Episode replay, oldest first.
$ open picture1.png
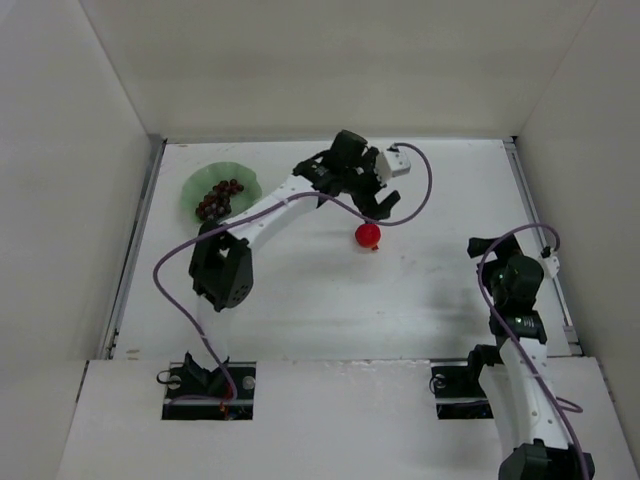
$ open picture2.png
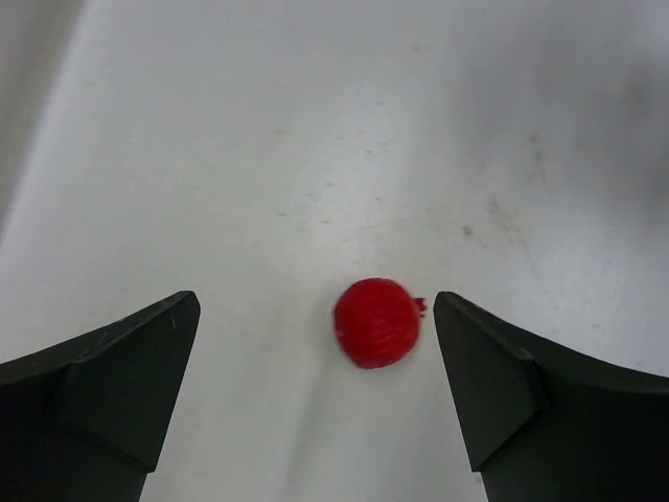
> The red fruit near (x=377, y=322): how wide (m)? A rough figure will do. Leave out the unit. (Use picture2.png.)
0.06
